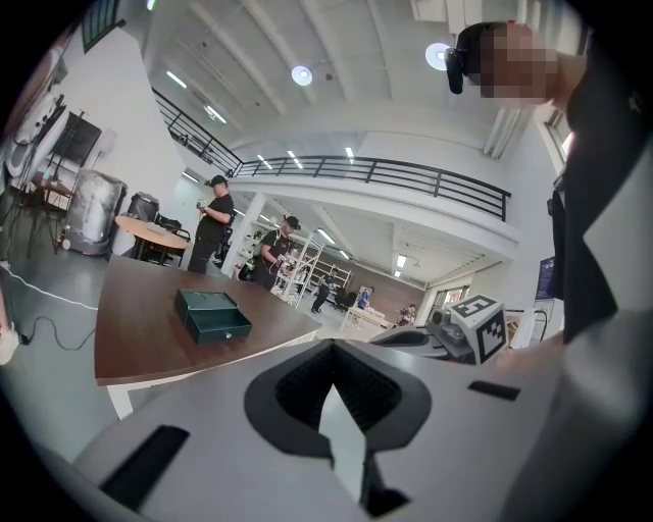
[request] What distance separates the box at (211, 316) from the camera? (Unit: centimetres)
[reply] Its depth is about 52.0 centimetres.
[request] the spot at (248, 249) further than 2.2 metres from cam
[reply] yes
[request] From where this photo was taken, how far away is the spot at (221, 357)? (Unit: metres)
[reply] I'd estimate 0.400 metres.
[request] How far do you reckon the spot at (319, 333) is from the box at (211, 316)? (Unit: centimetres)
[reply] About 306.4 centimetres apart.
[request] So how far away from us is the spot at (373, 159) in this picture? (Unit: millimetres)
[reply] Depth: 2687 millimetres.
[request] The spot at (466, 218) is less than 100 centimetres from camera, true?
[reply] no
